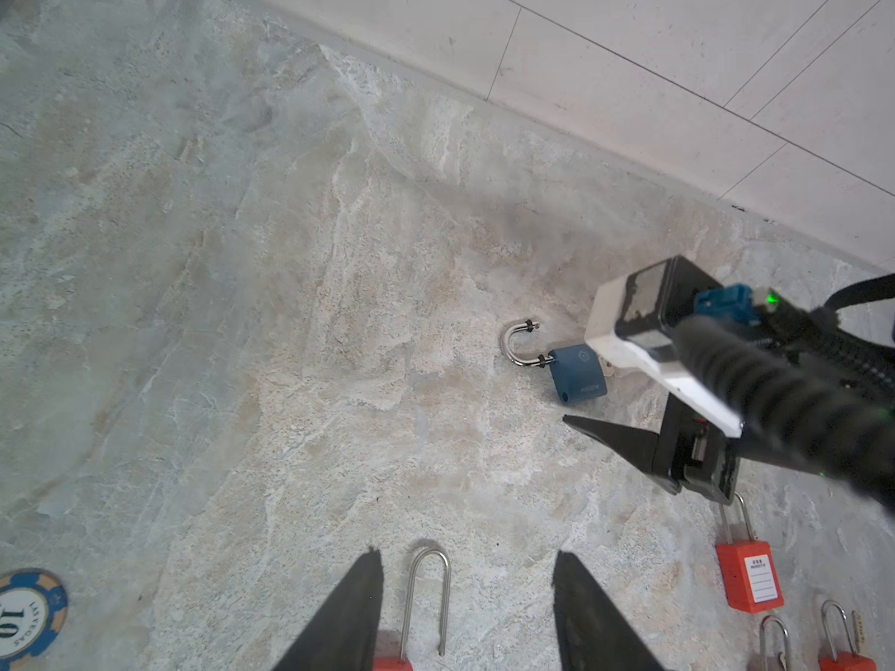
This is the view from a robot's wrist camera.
If a finger tracing straight across the picture must touch the shackle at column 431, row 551 before the padlock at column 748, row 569, does it start from the right or left?
=> Left
Nudge the shackle a little leftward in the picture: are the padlock and the shackle then closer together or further apart?
=> Further apart
